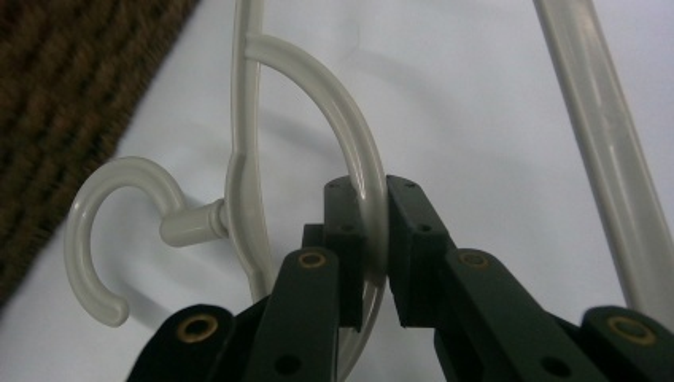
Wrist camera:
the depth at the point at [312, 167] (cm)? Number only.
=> 15.7
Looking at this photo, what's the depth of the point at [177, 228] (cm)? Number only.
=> 13.4
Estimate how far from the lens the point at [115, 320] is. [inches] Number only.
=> 5.8
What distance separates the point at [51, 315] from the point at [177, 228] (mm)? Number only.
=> 96
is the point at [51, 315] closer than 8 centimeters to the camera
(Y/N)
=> N
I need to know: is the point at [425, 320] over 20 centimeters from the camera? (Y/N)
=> N
